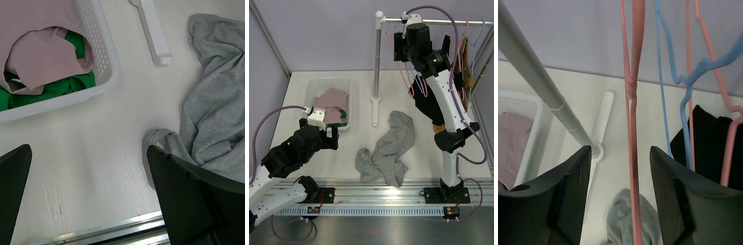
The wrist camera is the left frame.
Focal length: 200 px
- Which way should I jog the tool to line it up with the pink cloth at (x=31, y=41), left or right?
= left
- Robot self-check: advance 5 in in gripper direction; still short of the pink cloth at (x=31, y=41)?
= Yep.
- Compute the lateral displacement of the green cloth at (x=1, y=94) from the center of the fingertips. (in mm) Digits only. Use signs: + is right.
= -151
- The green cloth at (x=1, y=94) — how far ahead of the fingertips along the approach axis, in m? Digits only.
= 0.165
